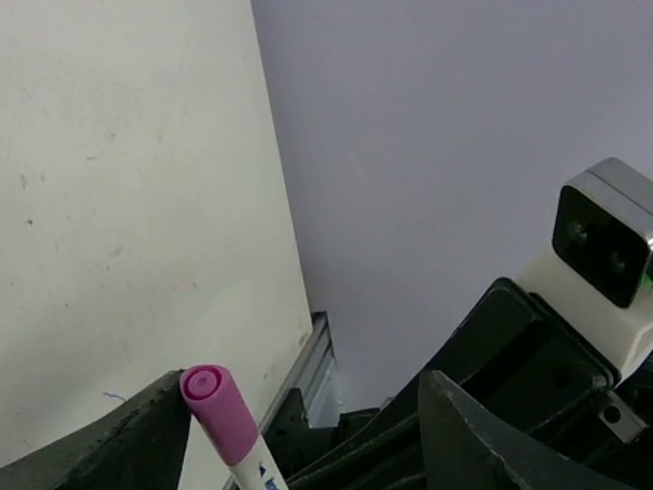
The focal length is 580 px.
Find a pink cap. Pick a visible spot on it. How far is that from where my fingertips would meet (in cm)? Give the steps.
Where the fingertips would meet: pixel (312, 378), depth ≈ 14.8 cm
Pink cap: pixel (212, 396), depth ≈ 13.6 cm
Forward = object depth − fingertip depth = 13.6 − 14.8 = -1.2 cm
Right of the fingertips ≈ -2.3 cm
Down from the fingertips ≈ 0.2 cm
Total distance = √(forward² + right² + down²) = √((-1.2)² + (-2.3)² + 0.2²) = 2.6 cm
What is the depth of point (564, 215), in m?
0.212
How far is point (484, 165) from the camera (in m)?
0.740
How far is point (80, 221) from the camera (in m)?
0.327
